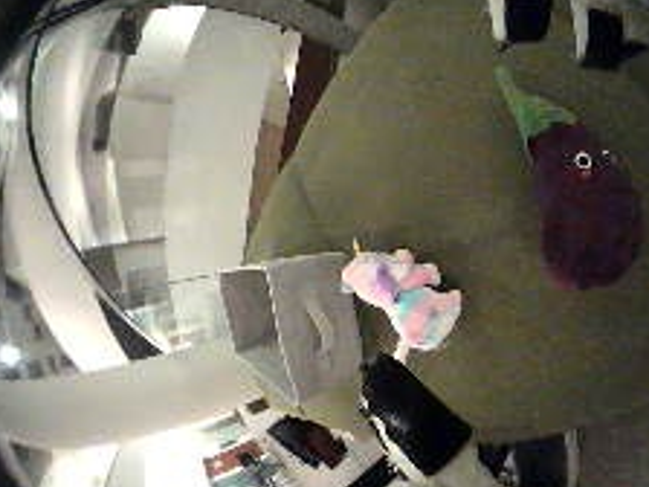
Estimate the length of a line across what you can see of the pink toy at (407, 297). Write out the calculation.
True size ≈ 12.1 cm
Endpoints: (373, 253), (440, 340)
Size in pixels = √((440 - 373)² + (340 - 253)²) = 110 px
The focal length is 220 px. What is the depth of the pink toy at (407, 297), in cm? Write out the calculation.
Distance = focal length × true size / size in pixels = 220 × 12.1 / 110 = 24.2 cm
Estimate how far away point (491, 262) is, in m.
0.232
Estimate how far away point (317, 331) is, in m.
0.348
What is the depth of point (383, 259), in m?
0.250
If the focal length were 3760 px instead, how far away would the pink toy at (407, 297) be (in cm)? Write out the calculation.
Distance = focal length × true size / size in pixels = 3760 × 12.1 / 110 = 413.6 cm
